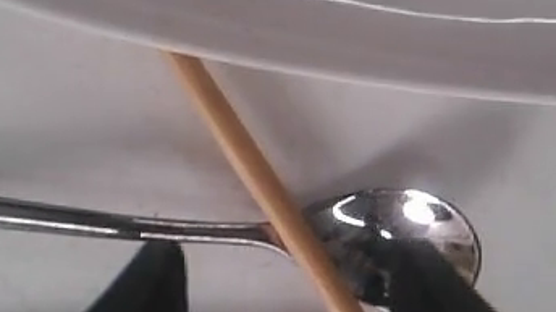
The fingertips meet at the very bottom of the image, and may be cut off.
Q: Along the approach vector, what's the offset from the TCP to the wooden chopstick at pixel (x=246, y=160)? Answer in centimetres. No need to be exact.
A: Still 6 cm.
